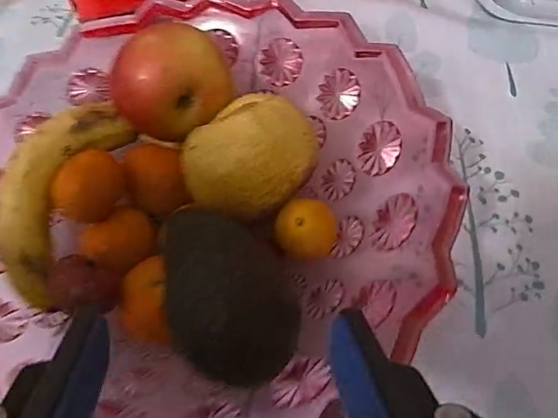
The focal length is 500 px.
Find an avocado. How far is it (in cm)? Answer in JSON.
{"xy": [232, 303], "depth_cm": 18.7}
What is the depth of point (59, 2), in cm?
46.2
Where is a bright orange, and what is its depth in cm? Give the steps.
Position in the image: (86, 191)
Edge pixels: (66, 216), (110, 155)
Size in pixels = √((110 − 66)² + (216 − 155)²) = 75 px
True size ≈ 4.0 cm
Depth = focal length × true size / size in pixels = 500 × 4.0 / 75 = 26.7 cm
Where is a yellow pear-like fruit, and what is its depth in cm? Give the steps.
Position in the image: (255, 154)
Edge pixels: (217, 114), (282, 203)
Size in pixels = √((282 − 217)² + (203 − 114)²) = 110 px
True size ≈ 5.4 cm
Depth = focal length × true size / size in pixels = 500 × 5.4 / 110 = 24.5 cm
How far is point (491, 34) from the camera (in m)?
0.33
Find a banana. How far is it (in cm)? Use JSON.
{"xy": [21, 210], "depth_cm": 25.2}
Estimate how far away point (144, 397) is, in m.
0.21
